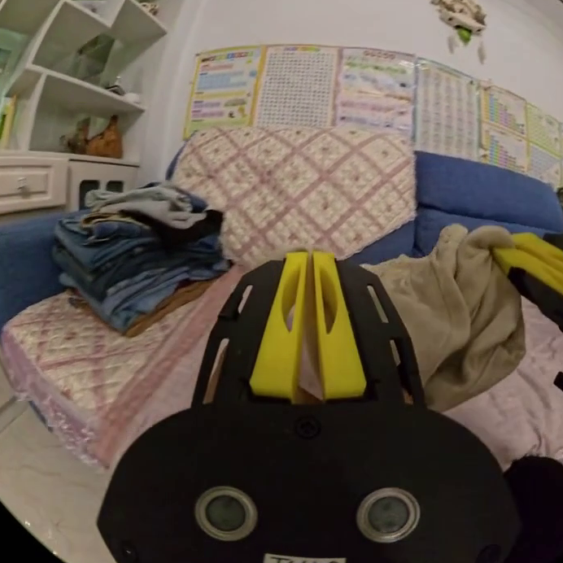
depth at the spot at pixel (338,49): 4.5 ft
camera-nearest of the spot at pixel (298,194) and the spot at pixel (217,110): The spot at pixel (298,194)
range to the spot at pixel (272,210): 4.1 ft
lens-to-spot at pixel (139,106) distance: 5.4 ft
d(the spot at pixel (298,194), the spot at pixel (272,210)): 0.6 ft
